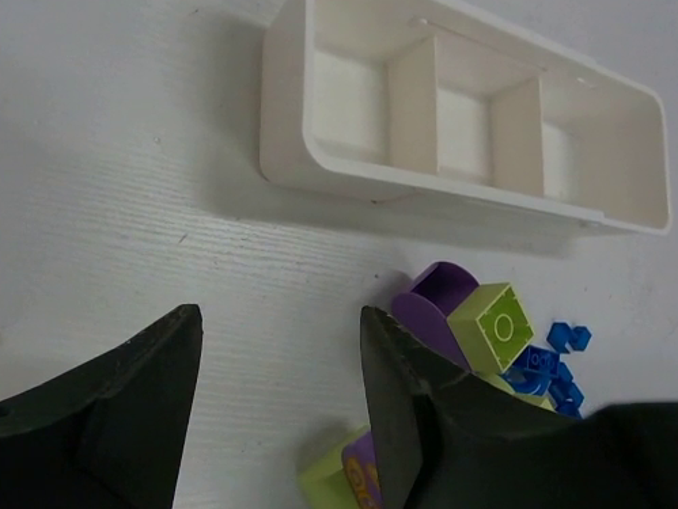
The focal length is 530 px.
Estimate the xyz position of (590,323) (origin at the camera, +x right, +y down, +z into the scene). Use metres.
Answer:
(0.186, 0.051, 0.402)

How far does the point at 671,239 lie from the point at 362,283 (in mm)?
345

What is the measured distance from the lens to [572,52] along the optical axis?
12.26 inches

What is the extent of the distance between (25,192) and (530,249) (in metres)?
0.307

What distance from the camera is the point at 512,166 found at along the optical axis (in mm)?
338

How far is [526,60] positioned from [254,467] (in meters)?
0.264

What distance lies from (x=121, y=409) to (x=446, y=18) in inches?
9.77

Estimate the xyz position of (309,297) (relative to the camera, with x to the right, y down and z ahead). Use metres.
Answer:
(-0.015, 0.022, 0.269)

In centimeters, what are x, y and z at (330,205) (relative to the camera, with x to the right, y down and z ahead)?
(-0.5, -2.6, 28.2)

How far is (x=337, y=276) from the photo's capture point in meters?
0.280

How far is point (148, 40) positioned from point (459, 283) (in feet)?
0.631

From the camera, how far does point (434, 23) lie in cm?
27.0

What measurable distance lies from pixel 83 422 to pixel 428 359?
6.2cm

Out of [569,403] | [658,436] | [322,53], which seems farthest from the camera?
[569,403]

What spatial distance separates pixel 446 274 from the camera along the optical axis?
0.943 feet

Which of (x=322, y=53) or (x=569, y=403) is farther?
(x=569, y=403)

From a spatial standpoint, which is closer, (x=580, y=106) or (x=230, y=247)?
(x=230, y=247)

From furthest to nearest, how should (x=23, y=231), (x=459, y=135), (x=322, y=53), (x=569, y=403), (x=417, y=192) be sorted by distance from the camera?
1. (x=569, y=403)
2. (x=459, y=135)
3. (x=322, y=53)
4. (x=417, y=192)
5. (x=23, y=231)

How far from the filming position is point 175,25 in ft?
0.798

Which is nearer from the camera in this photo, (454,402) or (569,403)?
(454,402)

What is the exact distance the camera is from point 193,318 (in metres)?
0.137

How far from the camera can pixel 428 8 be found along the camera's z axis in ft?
0.847

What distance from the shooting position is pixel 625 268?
0.437 meters
